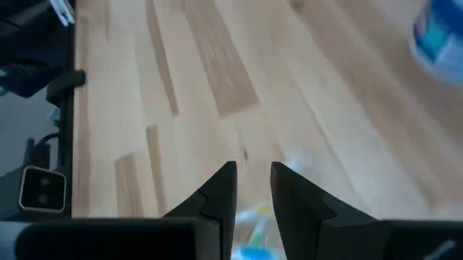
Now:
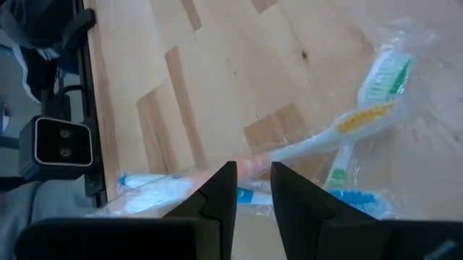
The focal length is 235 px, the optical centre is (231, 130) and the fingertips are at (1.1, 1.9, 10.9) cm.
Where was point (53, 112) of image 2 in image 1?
[36, 161]
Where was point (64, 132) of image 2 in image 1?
[44, 180]
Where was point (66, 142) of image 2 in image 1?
[45, 190]
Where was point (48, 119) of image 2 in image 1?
[33, 168]
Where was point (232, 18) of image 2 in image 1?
[202, 116]
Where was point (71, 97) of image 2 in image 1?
[52, 146]
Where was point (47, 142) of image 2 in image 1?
[29, 189]
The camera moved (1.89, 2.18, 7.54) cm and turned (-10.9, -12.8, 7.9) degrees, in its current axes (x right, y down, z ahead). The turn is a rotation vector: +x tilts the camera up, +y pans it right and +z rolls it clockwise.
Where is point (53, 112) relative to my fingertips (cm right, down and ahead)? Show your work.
Same point in image 1: (36, 161)
Lens distortion: small
With the camera's turn undone = (36, 161) rotated by (10.9, 12.8, -7.9) degrees = (116, 134)
Shift in x = 116 - 53 = 63 px
Pixels from centre = 116 - 231 = -115 px
Depth = (focal length × move right - pixels from centre × move ahead) / shift = (235 × 1.89 - (-115) × 7.54) / 63 = (444.15 - (-867.1)) / 63 = 1311.25 / 63 = 20.8 cm
Right of the camera ≈ -15.9 cm
Down from the camera ≈ -1.7 cm
Offset = (right, down, depth) - fingertips = (-15.9, -1.7, 20.8) - (1.1, 1.9, 10.9) = (-17.0, -3.6, 9.9) cm
Would closing now pinch that exact spot? no
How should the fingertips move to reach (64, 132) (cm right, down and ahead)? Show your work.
Same point in image 1: (44, 180)
Lens distortion: small
With the camera's turn undone = (44, 180) rotated by (10.9, 12.8, -7.9) degrees = (126, 149)
Shift in x = 126 - 64 = 62 px
Pixels from centre = 126 - 231 = -105 px
Depth = (focal length × move right - pixels from centre × move ahead) / shift = (235 × 1.89 - (-105) × 7.54) / 62 = (444.15 - (-791.7)) / 62 = 1235.85 / 62 = 19.9 cm
Right of the camera ≈ -14.3 cm
Down from the camera ≈ 0.1 cm
Offset = (right, down, depth) - fingertips = (-14.3, 0.1, 19.9) - (1.1, 1.9, 10.9) = (-15.4, -1.8, 9.0) cm
Would closing now pinch that exact spot? no
